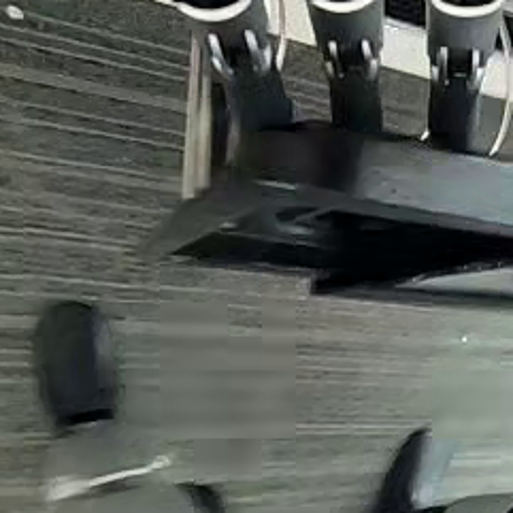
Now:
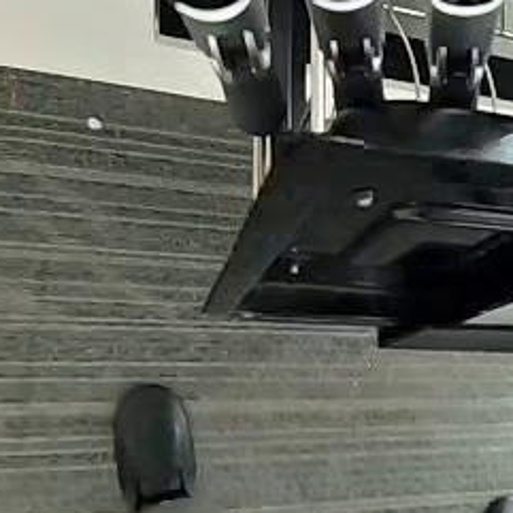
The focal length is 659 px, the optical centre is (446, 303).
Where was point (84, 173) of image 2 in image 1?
[2, 68]
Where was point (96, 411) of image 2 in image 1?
[14, 325]
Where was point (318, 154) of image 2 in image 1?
moved
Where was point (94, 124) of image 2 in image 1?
[15, 13]
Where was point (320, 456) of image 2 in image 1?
[248, 381]
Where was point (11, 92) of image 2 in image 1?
out of view
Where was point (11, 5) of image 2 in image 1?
out of view
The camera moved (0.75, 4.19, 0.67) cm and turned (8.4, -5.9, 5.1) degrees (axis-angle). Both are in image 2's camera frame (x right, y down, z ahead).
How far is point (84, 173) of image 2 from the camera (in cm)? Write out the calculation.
Match in image 1: (2, 68)
Lens distortion: small
Without the rotation = (2, 68) rotated by (-8.4, 5.9, -5.1) degrees = (95, 216)
Disparity in y = 216 - 173 = 43 px
Pixels from centre = 216 - 303 = -87 px
Depth = (focal length · move down - pixels from centre · move ahead) / disparity = (659 · 4.19 - (-87) · 0.67) / 43 = (2761.21 - (-58.29)) / 43 = 2819.5 / 43 = 65.6 cm
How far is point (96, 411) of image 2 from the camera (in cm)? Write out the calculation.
Match in image 1: (14, 325)
Lens distortion: small
Without the rotation = (14, 325) rotated by (-8.4, 5.9, -5.1) degrees = (106, 453)
Disparity in y = 453 - 411 = 42 px
Pixels from centre = 453 - 303 = 150 px
Depth = (focal length · move down - pixels from centre · move ahead) / disparity = (659 · 4.19 - 150 · 0.67) / 42 = (2761.21 - 100.5) / 42 = 2660.71 / 42 = 63.4 cm
